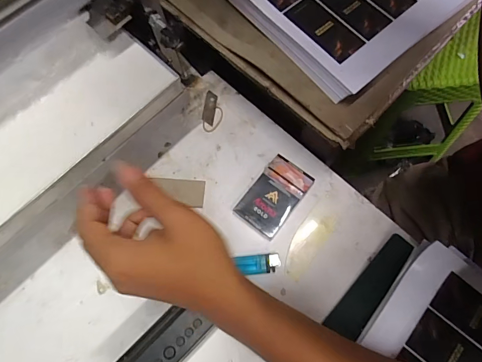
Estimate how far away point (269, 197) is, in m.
0.44
